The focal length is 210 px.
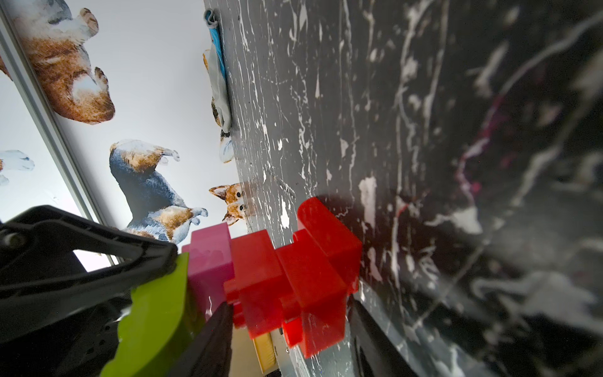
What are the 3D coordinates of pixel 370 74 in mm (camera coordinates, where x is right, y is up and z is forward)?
(26, 37, 72)

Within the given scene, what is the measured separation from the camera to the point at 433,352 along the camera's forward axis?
71 millimetres

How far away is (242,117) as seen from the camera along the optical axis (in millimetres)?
340

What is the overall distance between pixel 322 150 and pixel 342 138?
20 millimetres

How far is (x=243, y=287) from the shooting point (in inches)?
3.30

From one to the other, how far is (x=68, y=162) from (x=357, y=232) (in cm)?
73.2

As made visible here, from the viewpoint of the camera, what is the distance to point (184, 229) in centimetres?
69.7

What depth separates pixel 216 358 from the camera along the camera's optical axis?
6.1 centimetres

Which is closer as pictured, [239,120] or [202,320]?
[202,320]

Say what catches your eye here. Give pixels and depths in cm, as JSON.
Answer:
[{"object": "pink brick", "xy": [210, 261], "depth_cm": 9.7}, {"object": "stepped red bricks", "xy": [303, 281], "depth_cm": 8.5}]

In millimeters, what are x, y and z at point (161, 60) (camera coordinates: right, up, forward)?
(-342, 317, 548)

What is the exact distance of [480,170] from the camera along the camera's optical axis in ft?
0.156

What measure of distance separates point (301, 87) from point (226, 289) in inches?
4.09

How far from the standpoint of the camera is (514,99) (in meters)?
0.040

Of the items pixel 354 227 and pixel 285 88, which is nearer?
pixel 354 227

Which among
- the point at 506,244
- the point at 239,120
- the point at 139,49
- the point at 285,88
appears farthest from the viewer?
the point at 139,49

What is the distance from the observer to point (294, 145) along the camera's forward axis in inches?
6.03

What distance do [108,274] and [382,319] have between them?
0.395ft
